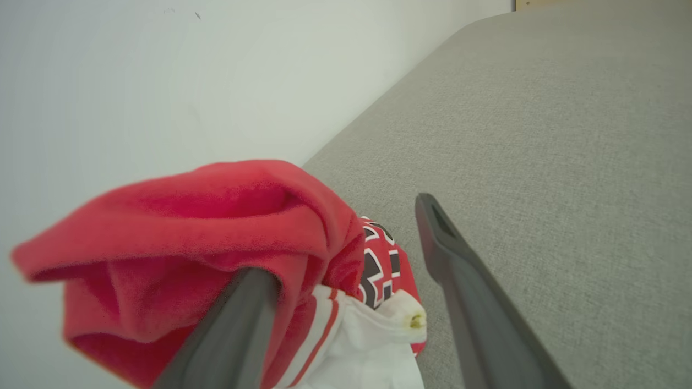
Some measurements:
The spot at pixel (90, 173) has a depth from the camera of 0.307 meters.
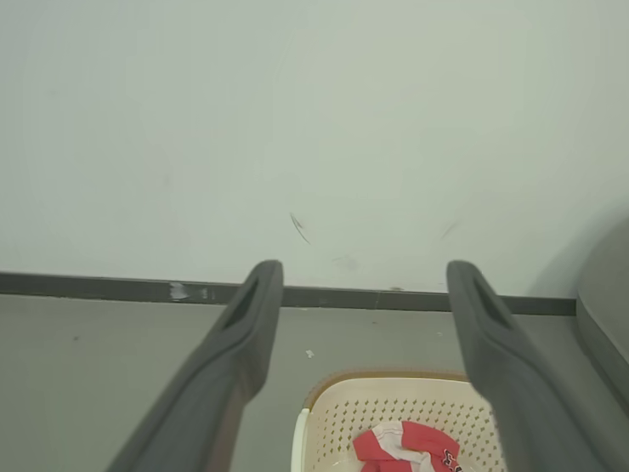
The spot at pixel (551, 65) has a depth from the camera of 0.538 meters.
